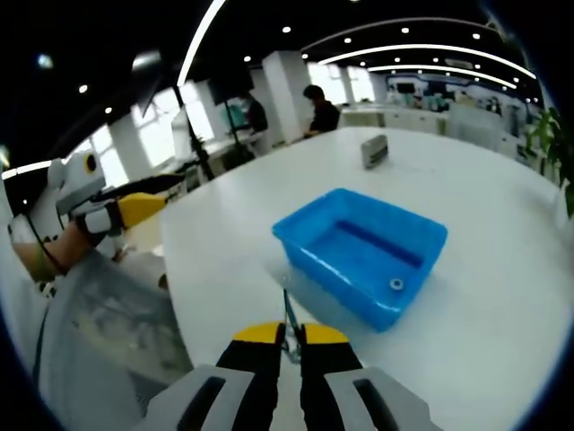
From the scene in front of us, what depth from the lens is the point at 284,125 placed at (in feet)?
12.205

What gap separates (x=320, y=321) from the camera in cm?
17.0

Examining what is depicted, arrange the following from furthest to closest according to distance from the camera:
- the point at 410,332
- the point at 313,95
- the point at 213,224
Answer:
1. the point at 313,95
2. the point at 213,224
3. the point at 410,332

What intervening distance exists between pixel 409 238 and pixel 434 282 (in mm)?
61

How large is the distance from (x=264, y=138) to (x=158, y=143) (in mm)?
2517

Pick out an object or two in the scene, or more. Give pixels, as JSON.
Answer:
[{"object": "tweezers", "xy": [287, 309]}]

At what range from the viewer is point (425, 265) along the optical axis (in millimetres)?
128

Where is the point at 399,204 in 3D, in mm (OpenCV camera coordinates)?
(191, -44, 289)

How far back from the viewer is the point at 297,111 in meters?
3.261

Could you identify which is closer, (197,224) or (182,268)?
(182,268)

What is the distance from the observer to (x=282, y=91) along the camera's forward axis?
3081 mm

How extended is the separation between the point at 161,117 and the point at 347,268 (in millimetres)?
4376

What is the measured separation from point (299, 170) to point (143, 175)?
403.2 cm

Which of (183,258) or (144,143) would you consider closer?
(183,258)

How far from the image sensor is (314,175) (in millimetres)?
475

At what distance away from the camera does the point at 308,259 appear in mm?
184

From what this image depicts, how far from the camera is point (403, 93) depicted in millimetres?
3291

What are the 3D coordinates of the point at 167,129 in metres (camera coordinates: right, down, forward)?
(-2.524, -2.062, 2.918)
